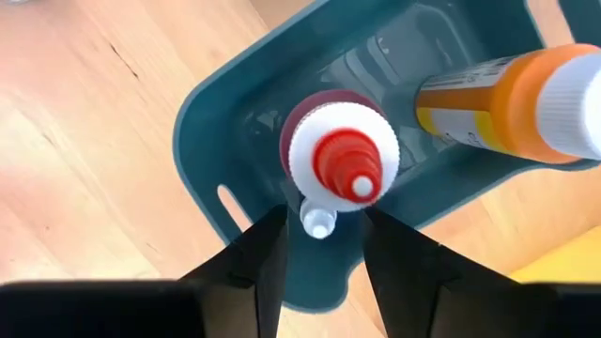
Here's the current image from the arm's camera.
For alignment with the grey-teal tray @ (225, 122), would you move the gripper left or right? Answer: left
The red bottle @ (343, 154): how far above or below the gripper axis, as the wrist camera sees it? [cm] Round it. Answer: 4cm up
What's the left-right, up-down, front-back correction to get the jaws on the orange bottle @ (508, 103)? [cm] Round it. Answer: 5cm to the right, 4cm up and 0cm back
Is the tiny white-capped bottle @ (317, 222) still farther away than 4.6cm along the line the tool tip is pointing? Answer yes or no. Answer: no
In the camera's picture, would you move the gripper up or down to point at the tiny white-capped bottle @ (317, 222)? Answer: down
